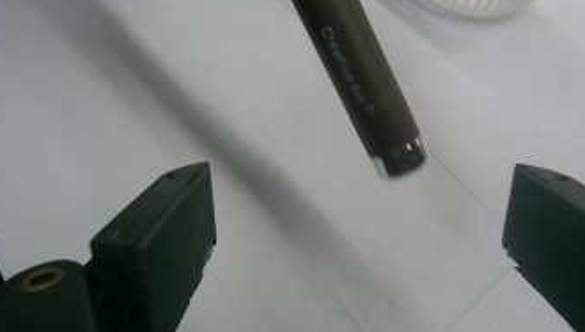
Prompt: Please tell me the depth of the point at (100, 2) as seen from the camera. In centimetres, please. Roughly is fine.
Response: 25 centimetres

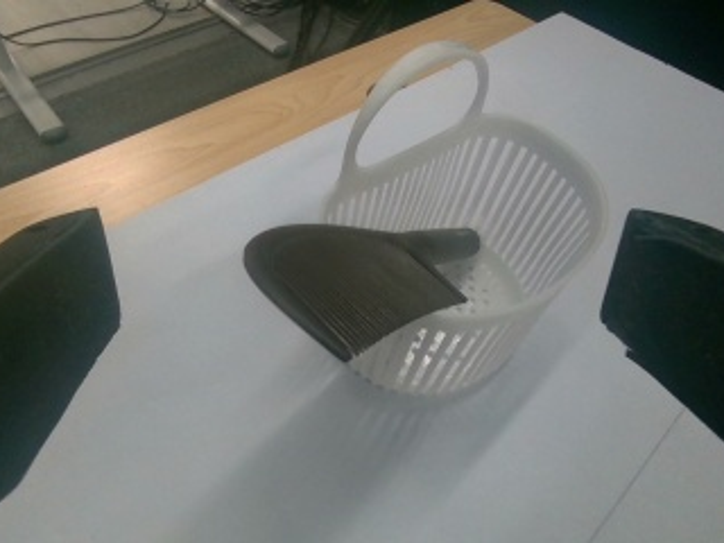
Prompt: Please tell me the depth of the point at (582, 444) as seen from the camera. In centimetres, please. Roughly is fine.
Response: 26 centimetres

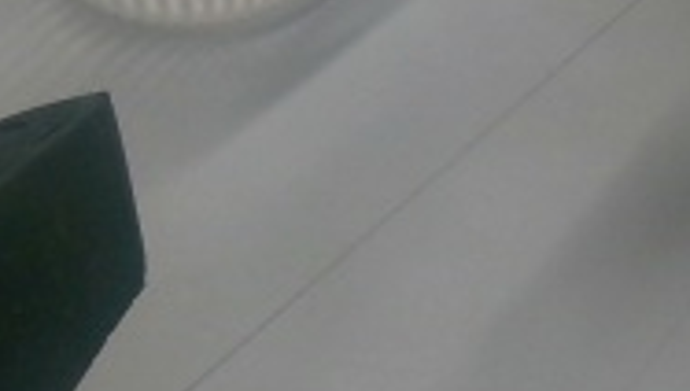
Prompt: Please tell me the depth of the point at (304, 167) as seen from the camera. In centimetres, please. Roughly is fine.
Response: 27 centimetres

